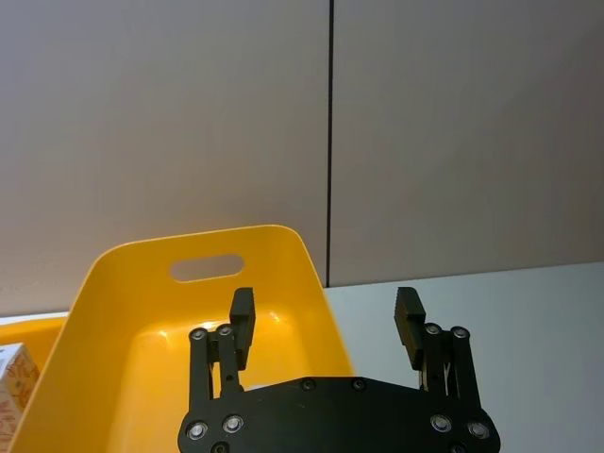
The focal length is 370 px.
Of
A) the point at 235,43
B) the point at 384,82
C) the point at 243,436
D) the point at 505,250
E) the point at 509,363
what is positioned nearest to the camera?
the point at 243,436

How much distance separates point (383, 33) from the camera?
32.8cm

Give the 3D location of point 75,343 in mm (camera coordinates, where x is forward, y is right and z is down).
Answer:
(295, -184, 94)

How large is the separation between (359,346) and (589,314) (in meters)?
0.276

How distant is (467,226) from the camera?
1.504 ft

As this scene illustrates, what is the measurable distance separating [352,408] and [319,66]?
30.3 centimetres

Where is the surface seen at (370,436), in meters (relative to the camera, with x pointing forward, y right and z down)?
(0.102, 0.019, 0.058)

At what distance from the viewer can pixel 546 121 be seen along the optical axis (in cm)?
39.0

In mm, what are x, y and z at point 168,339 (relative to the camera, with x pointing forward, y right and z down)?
(418, -153, 128)

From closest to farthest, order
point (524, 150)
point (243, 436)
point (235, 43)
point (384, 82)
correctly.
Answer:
point (243, 436) < point (235, 43) < point (384, 82) < point (524, 150)

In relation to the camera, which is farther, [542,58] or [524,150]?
[524,150]

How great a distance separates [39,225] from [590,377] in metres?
0.587

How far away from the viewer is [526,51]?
349 mm

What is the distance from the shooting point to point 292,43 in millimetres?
325

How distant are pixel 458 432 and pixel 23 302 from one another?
0.517 meters

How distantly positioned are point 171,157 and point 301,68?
15.4 centimetres

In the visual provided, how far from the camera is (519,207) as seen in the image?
0.450 m

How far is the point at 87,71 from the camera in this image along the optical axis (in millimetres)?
319

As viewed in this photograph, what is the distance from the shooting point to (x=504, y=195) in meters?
0.438

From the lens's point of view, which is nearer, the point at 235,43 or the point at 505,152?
the point at 235,43

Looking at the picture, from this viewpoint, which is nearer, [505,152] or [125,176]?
[125,176]

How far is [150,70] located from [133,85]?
0.021 m

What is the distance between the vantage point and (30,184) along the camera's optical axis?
0.368 m
